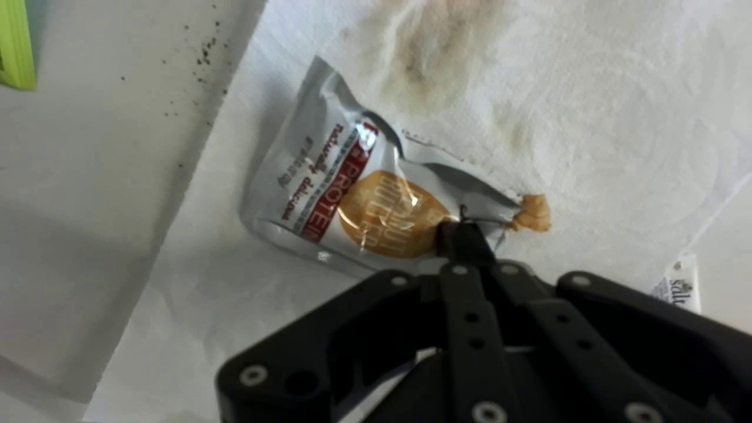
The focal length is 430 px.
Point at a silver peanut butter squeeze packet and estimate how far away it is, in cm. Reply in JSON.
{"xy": [353, 192], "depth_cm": 14.9}
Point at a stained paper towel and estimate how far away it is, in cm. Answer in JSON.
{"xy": [596, 112], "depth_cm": 15.9}
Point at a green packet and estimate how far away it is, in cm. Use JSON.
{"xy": [16, 57], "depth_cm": 15.2}
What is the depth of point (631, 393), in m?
0.072
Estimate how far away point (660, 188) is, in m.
0.166
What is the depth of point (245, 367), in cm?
8.9
